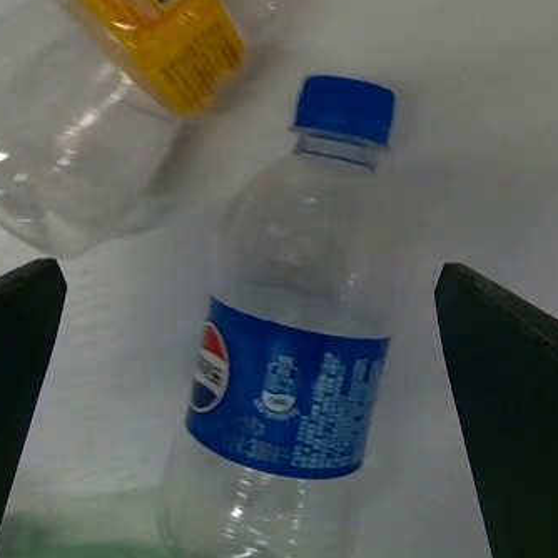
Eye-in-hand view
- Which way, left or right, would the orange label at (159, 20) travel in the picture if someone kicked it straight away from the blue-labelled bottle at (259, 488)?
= left
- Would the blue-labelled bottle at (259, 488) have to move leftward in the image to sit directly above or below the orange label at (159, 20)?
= yes
